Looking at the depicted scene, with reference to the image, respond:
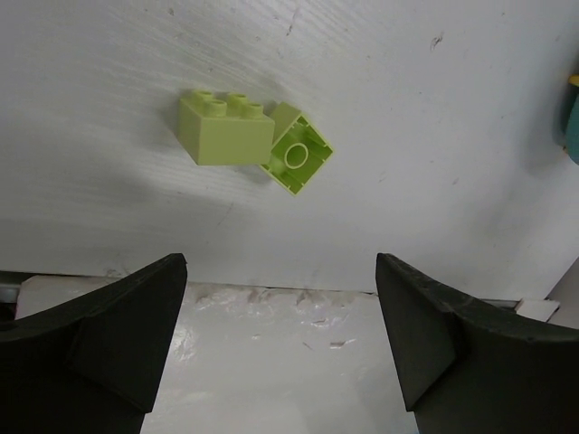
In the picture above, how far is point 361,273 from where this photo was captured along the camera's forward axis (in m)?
0.286

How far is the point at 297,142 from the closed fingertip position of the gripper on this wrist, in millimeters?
58

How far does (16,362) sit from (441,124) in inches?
10.00

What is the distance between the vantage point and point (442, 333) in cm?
8.3

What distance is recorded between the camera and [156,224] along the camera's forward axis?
0.176 metres

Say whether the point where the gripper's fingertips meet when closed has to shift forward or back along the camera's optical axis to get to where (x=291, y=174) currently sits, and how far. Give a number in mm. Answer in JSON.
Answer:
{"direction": "forward", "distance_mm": 30}

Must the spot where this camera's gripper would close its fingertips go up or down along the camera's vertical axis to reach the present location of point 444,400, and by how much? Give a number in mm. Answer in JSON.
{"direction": "down", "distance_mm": 26}

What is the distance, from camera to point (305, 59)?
0.171 meters

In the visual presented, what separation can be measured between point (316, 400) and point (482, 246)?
237 millimetres

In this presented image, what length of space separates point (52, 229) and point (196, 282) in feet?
0.263

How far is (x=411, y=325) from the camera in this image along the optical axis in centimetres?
10.5

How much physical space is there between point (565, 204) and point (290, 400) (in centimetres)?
40.1

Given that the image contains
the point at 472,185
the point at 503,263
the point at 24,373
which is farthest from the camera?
the point at 503,263

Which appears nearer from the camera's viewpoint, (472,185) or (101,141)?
(101,141)

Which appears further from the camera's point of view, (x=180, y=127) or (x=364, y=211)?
(x=364, y=211)

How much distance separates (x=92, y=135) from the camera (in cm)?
14.2

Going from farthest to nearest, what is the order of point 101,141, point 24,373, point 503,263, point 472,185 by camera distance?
point 503,263, point 472,185, point 101,141, point 24,373

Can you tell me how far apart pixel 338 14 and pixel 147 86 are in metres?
0.095

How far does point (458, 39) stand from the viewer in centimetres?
21.2

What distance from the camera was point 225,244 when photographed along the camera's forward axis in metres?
0.204

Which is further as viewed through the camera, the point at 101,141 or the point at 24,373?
the point at 101,141

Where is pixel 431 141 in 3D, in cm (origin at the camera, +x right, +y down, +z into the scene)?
(9.8, -5.7, 24.7)

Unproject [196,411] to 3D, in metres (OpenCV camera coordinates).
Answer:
(-0.072, 0.143, 0.264)

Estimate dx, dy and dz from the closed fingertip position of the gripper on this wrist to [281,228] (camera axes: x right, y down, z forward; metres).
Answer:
(0.000, -0.012, 0.069)

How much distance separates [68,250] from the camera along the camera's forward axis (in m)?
0.160

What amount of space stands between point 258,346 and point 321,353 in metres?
0.077

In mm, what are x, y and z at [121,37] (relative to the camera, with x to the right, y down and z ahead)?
(-63, -69, 130)
